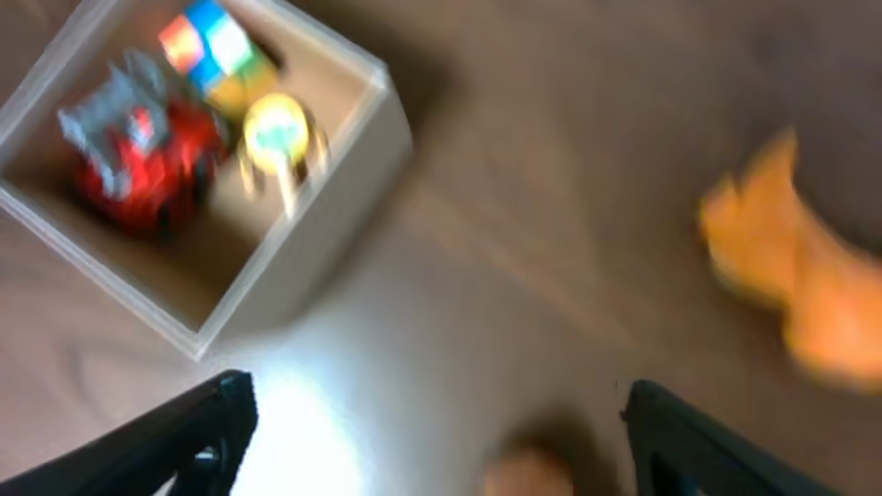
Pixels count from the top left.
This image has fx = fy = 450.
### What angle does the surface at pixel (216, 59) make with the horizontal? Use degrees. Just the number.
12

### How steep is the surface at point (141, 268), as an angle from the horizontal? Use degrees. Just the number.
88

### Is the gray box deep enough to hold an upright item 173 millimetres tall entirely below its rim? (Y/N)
N

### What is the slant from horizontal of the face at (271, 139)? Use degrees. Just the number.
6

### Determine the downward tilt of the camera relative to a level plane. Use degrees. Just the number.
82

